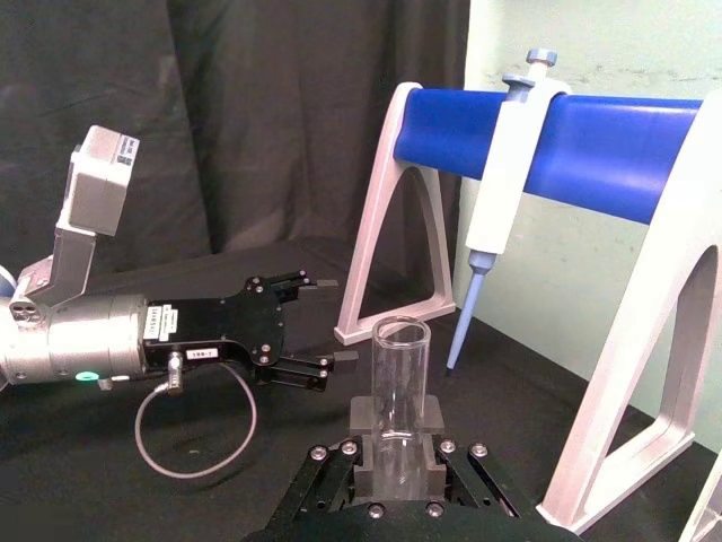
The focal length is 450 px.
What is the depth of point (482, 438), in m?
0.389
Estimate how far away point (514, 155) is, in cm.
29.4
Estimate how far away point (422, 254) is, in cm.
94.1
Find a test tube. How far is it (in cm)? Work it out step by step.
Pixel: (410, 383)
Edges: (373, 408), (423, 408)
Span in pixels = 423 - 373 = 50 px
Actual span ~ 1.6 cm
Distance = focal length * actual span / span in pixels = 450 * 1.6 / 50 = 14.4 cm
